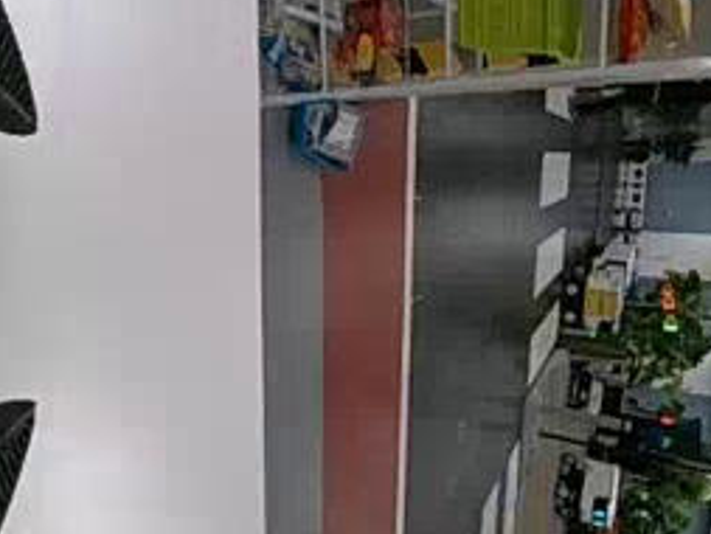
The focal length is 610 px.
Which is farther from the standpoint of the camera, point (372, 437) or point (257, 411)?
point (372, 437)

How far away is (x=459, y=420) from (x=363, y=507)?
1.53 meters

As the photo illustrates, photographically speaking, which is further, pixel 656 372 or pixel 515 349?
pixel 656 372

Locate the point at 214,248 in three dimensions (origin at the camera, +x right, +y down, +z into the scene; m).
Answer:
(-0.085, -0.011, 0.360)

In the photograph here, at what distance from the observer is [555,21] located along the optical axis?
1.18 m

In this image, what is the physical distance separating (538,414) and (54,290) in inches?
280.70

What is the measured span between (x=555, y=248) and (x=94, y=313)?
24.793 feet

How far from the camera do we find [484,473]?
5039mm

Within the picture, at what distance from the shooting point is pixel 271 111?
1.84 meters

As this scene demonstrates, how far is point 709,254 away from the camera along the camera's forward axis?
11.85 metres

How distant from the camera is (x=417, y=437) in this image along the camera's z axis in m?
3.45

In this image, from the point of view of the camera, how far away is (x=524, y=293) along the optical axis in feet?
19.69

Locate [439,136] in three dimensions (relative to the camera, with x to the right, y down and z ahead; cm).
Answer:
(43.8, -70.3, 336.9)

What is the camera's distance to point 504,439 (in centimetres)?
564.1

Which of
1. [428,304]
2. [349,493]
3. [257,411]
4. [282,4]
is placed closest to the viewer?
[257,411]

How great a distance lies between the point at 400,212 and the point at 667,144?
36.822 ft

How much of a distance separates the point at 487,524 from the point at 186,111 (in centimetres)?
559.5

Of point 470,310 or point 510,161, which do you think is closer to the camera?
point 470,310

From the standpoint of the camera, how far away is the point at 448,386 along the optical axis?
391.1cm

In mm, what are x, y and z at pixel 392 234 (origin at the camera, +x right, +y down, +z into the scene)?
(157, -149, 2862)

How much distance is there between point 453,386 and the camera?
159.20 inches

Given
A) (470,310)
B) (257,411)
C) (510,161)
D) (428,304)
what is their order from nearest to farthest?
(257,411), (428,304), (470,310), (510,161)

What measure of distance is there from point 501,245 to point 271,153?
338.8cm
